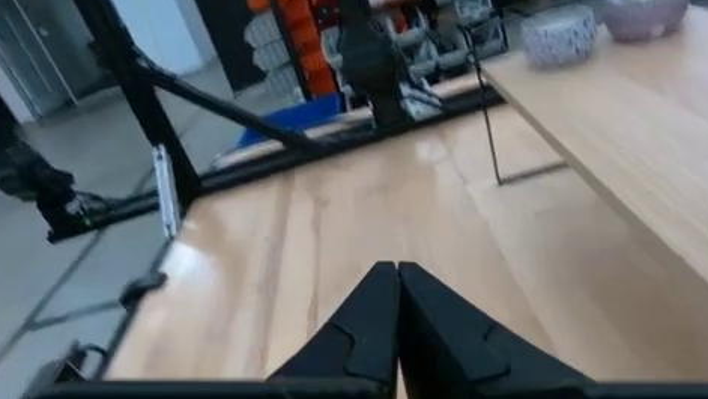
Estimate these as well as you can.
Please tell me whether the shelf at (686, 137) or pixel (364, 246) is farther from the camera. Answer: pixel (364, 246)
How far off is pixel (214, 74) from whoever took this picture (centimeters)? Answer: about 520.3 cm
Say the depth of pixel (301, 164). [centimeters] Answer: about 81.2 cm
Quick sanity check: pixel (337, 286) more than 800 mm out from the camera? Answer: no
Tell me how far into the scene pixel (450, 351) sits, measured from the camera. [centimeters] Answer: about 6.6 cm
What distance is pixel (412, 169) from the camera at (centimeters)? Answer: about 67.5 cm
